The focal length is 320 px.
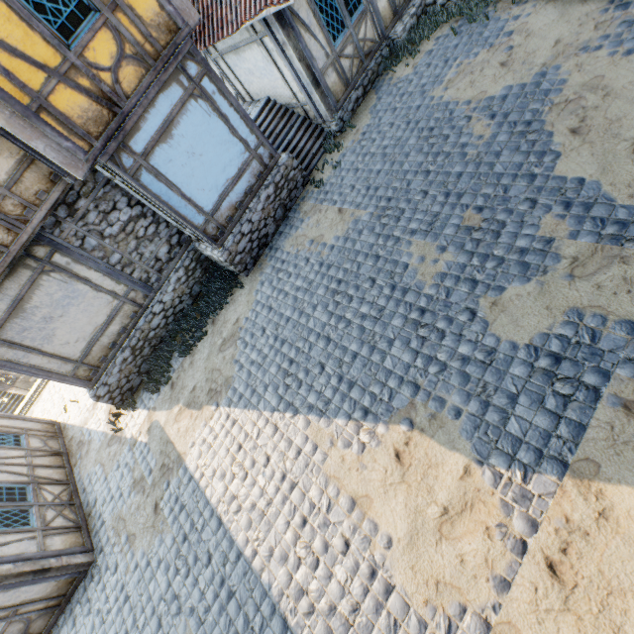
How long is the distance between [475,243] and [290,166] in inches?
209

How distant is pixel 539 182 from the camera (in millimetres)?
5402

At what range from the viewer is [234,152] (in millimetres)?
7625

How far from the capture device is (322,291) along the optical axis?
7.02 metres

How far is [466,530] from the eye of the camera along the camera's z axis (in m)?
4.01

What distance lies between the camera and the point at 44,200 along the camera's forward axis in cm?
630

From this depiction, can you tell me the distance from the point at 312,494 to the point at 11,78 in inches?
320

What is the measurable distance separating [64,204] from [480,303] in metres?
8.74

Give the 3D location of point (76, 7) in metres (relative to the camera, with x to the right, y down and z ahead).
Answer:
(-3.93, -5.07, 5.19)

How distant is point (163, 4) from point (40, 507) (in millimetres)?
11280

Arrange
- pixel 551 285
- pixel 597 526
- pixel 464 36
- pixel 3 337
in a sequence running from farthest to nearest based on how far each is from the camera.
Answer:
pixel 464 36, pixel 3 337, pixel 551 285, pixel 597 526

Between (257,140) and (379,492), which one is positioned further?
(257,140)

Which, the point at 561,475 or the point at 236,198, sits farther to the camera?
the point at 236,198

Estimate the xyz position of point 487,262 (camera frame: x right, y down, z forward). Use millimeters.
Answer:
(2860, -920, 5305)

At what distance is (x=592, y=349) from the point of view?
4086 millimetres

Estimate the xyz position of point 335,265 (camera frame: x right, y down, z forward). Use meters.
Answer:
(0.41, -1.15, 7.14)

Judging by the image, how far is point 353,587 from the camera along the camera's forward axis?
173 inches

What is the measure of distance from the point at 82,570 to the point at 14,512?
205 cm

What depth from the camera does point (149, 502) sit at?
7156 millimetres

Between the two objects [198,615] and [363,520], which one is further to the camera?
[198,615]

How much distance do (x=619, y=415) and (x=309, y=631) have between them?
495 centimetres

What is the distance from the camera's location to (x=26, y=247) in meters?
6.42

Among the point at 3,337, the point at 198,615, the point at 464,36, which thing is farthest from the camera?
the point at 464,36
